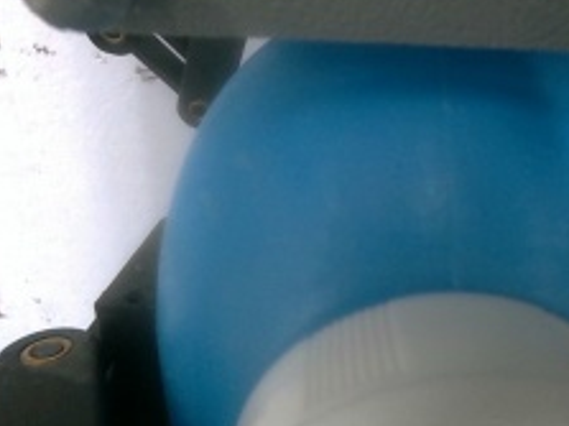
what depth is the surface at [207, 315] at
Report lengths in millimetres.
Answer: 84 mm
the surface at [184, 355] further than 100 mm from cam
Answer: No
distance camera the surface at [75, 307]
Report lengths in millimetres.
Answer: 274 mm
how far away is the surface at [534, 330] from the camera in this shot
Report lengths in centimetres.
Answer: 6.5 cm
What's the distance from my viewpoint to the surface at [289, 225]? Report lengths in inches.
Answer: 3.1 in
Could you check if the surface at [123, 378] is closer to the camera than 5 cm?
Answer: No
